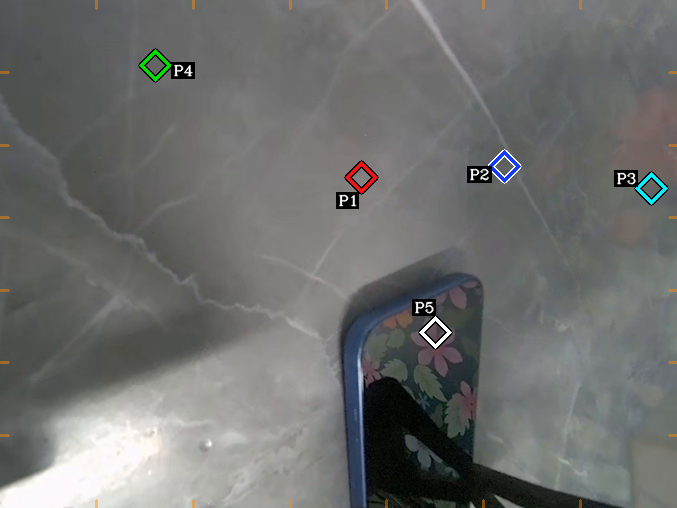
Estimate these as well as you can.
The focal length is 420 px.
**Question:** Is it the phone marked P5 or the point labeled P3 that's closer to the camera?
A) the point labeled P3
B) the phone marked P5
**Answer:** B)

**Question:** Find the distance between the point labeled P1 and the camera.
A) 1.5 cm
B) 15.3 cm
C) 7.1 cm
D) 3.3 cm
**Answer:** B)

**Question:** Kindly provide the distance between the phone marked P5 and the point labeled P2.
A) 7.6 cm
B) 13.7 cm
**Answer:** A)

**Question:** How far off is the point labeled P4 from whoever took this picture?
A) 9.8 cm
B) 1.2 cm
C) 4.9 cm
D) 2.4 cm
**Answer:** A)

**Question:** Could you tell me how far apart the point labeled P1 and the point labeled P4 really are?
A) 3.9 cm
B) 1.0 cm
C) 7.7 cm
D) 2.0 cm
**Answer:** C)

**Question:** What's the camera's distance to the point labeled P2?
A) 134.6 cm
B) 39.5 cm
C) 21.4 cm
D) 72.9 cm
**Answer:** C)

